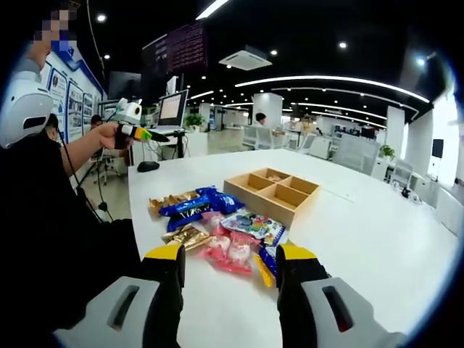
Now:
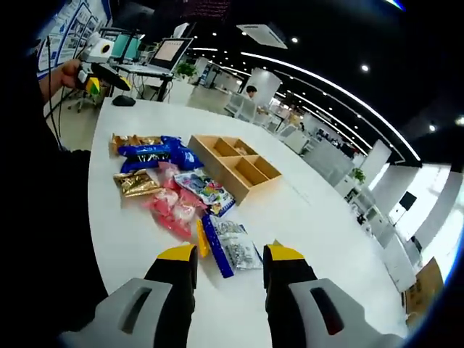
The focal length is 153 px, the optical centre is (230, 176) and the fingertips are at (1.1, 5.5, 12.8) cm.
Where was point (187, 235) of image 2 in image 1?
[248, 272]
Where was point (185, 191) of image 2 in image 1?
[235, 233]
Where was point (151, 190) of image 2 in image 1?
[202, 241]
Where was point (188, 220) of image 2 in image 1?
[246, 258]
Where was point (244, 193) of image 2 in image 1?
[291, 216]
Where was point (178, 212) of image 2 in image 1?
[234, 253]
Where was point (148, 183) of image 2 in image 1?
[198, 235]
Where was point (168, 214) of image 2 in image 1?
[225, 258]
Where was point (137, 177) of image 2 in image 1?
[185, 233]
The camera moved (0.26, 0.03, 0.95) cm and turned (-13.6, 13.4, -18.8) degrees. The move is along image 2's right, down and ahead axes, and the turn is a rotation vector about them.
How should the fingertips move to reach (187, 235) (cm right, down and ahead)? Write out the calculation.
In image 1: (248, 272)
Lens distortion: too large to triangulate
Depth by eye ≈ 19.1 cm
Right of the camera ≈ -5.9 cm
Down from the camera ≈ 8.1 cm
From the fingertips = (right, down, depth) - fingertips = (-5.9, 8.1, 19.1) - (1.1, 5.5, 12.8) = (-7.0, 2.6, 6.3) cm
Between the fingers? no
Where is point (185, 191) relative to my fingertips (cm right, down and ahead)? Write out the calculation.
In image 1: (235, 233)
Lens distortion: small
Corrected for the turn = (235, 233) rotated by (13.6, -13.4, 18.8) degrees = (187, 189)
Shift in x = 187 - 185 = 2 px, too small to triangulate
Depth by eye ≈ 23.4 cm
Right of the camera ≈ -7.2 cm
Down from the camera ≈ 2.5 cm
From the fingertips = (right, down, depth) - fingertips = (-7.2, 2.5, 23.4) - (1.1, 5.5, 12.8) = (-8.3, -3.0, 10.6) cm
Between the fingers? no
